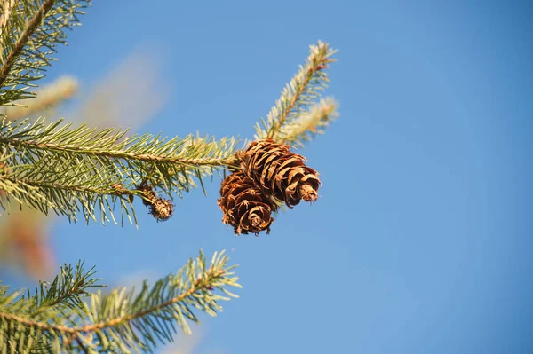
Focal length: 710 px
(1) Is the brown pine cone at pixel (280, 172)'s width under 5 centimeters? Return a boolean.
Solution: True
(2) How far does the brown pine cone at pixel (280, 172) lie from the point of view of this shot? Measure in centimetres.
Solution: 48.9 centimeters
